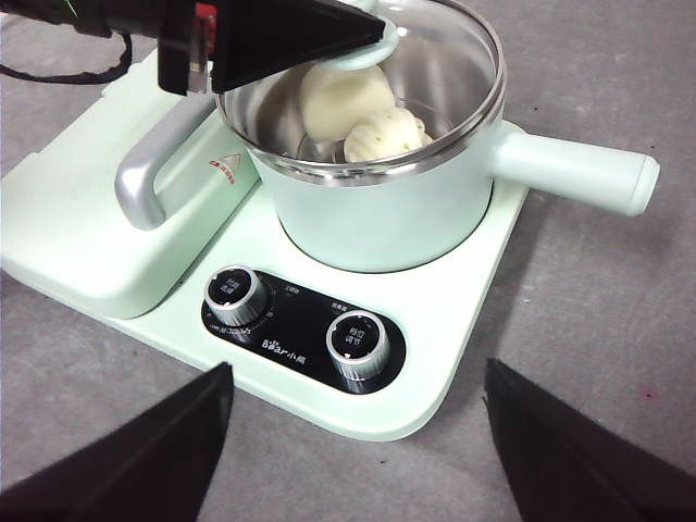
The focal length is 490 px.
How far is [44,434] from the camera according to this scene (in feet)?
1.112

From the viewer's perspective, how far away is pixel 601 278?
34.5 cm

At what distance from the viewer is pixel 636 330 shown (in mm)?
320

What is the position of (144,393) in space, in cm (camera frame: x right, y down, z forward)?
(-14.9, 9.4, 34.6)

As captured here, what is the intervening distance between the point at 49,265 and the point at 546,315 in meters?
0.327

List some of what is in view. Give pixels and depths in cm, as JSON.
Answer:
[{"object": "pot", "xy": [381, 218], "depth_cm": 26.6}]

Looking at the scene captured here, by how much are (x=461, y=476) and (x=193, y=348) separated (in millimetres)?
176

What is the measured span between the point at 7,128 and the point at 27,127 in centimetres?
2.9

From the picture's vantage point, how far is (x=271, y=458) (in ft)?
1.007

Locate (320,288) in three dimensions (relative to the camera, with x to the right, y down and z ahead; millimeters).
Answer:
(-23, 19, 310)

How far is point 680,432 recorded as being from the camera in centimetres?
28.1

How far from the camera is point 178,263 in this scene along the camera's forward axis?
0.321 m

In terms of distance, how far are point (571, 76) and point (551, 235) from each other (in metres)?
0.198

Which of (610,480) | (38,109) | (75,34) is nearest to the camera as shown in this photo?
(610,480)

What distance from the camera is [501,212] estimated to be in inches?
12.71

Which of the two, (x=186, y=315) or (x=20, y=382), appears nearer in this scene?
(x=186, y=315)

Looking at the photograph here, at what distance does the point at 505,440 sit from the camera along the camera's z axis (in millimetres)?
107
